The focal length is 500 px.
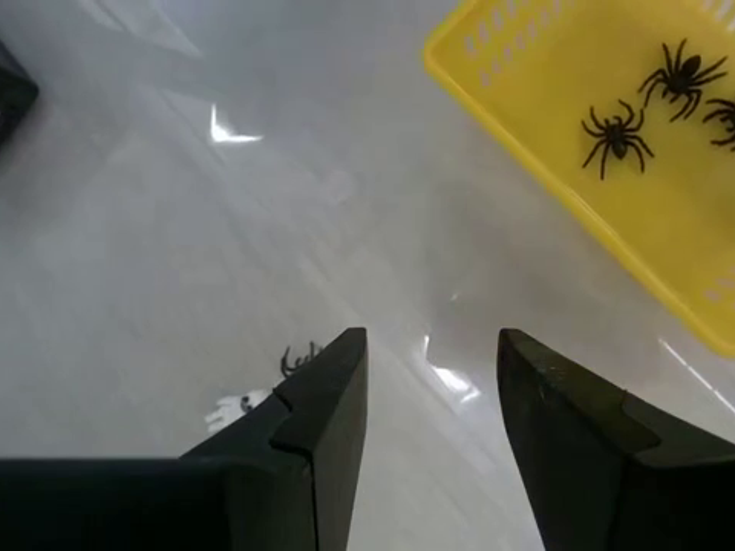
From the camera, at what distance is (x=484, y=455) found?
22.5cm

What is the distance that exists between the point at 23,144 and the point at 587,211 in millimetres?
335

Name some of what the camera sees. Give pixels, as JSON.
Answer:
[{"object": "black spider", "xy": [294, 360]}]

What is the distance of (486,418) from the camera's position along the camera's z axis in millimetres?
225

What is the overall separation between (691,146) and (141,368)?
29.6 centimetres

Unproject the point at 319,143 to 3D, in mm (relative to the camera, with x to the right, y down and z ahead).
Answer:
(-24, -67, 256)

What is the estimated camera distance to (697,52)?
0.644ft

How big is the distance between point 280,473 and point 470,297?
190 millimetres

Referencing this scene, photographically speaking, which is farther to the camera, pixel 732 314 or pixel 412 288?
pixel 412 288

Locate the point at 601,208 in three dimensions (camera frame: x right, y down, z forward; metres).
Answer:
(0.101, -0.029, 0.209)

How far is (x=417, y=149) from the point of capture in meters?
0.240

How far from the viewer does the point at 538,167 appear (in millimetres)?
167

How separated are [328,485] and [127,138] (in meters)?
0.286

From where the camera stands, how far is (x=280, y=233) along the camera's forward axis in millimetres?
262

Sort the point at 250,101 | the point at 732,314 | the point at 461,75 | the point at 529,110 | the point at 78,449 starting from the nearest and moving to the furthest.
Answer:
the point at 732,314 < the point at 461,75 < the point at 529,110 < the point at 250,101 < the point at 78,449

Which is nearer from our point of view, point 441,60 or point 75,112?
point 441,60

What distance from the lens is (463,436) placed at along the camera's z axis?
0.228 metres

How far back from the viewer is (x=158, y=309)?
0.285 meters
